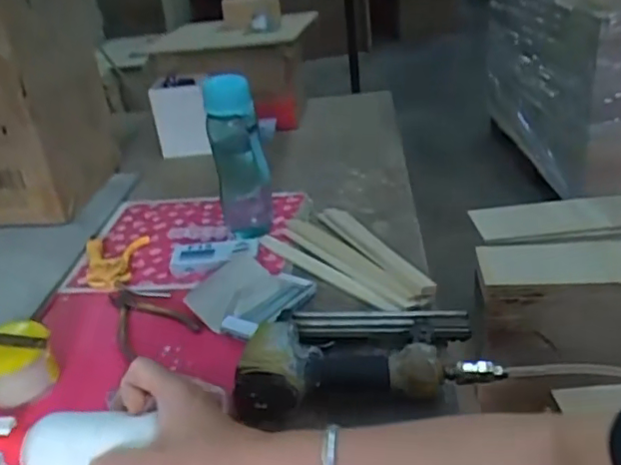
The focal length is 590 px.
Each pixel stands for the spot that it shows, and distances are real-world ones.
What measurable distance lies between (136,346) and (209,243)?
22.5cm

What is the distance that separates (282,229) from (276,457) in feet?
1.763

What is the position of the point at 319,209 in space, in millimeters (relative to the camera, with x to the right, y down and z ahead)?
(16, -39, 964)

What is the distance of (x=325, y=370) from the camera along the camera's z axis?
0.569 metres

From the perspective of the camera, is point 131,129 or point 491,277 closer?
point 491,277

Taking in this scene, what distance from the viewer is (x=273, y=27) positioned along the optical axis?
128.4 centimetres

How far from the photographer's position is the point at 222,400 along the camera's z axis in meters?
0.579

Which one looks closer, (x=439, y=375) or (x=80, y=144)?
(x=439, y=375)

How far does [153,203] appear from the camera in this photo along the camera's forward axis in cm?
106.1

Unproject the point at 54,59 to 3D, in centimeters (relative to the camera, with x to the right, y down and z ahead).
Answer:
(-45.3, -30.7, 103.9)

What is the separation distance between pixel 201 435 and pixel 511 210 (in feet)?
2.348

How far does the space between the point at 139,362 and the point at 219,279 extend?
0.354 m

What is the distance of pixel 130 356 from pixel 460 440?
0.442m

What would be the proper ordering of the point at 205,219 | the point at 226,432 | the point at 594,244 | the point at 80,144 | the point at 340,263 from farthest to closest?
the point at 80,144 > the point at 205,219 > the point at 594,244 > the point at 340,263 > the point at 226,432

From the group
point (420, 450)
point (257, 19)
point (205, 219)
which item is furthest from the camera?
point (257, 19)

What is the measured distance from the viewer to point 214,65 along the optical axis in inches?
51.75

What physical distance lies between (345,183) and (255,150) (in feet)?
0.855

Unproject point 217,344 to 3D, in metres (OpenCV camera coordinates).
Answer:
(-0.110, 0.132, 0.691)

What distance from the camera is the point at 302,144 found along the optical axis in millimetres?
1306

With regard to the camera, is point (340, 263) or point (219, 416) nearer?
point (219, 416)

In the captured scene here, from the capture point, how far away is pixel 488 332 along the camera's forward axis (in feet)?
2.774

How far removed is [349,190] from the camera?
104.4 cm

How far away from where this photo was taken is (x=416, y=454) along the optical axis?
385 millimetres
